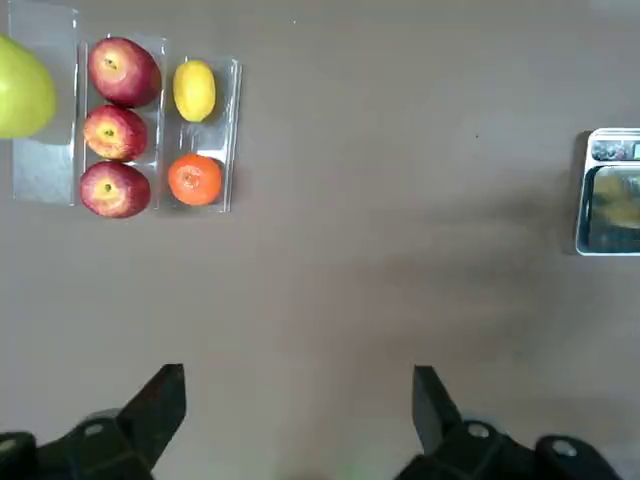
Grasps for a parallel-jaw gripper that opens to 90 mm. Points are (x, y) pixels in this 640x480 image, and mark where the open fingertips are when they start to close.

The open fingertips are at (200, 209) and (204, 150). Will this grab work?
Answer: Yes

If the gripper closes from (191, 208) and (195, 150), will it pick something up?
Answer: Yes

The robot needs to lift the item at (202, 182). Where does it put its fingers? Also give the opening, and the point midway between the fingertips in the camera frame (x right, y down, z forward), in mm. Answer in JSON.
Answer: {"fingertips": [[196, 149], [199, 210]], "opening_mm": 90, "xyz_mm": [-185, -98, 581]}

